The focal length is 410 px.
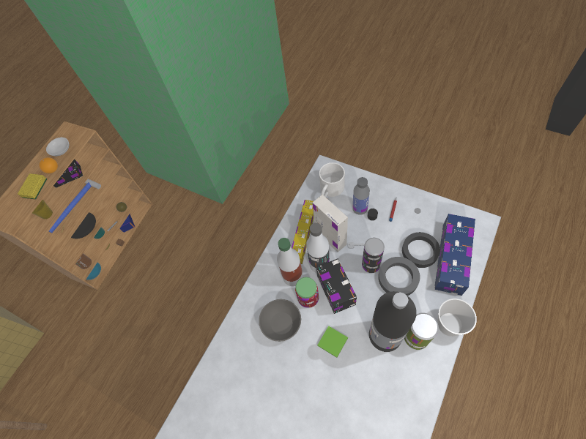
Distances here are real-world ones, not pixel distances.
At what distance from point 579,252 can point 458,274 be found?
1.444 metres

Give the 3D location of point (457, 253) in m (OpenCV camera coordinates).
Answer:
(0.450, 0.093, 1.116)

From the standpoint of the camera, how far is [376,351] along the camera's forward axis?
108.1cm

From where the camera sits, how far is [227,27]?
1.868 metres

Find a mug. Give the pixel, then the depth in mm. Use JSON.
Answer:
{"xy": [332, 176], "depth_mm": 1359}

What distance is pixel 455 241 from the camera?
113.4 centimetres

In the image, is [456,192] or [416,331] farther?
[456,192]

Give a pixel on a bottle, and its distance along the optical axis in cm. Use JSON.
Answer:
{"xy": [317, 247], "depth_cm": 106.6}

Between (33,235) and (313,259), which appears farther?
(33,235)

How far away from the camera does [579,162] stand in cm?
235.3

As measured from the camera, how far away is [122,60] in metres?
1.633

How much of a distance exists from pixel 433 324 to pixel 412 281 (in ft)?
0.617

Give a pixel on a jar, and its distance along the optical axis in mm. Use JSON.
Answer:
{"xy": [307, 292], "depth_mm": 1079}

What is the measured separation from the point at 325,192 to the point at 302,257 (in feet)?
0.802

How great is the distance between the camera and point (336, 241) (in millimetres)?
1172

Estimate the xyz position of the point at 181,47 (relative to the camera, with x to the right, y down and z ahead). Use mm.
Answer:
(-450, -695, 1644)

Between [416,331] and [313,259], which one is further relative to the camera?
[313,259]

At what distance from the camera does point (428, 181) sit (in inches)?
94.13

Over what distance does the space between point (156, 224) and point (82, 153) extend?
585 mm

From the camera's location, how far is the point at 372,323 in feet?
3.241
